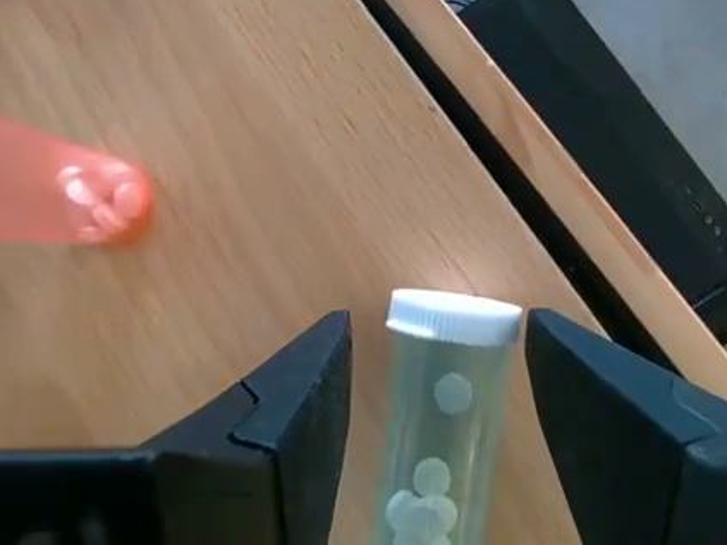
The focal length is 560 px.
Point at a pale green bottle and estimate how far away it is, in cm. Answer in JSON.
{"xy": [440, 440], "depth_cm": 11.5}
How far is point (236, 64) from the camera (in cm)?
13.9
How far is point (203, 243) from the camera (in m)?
0.136
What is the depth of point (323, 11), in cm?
13.7
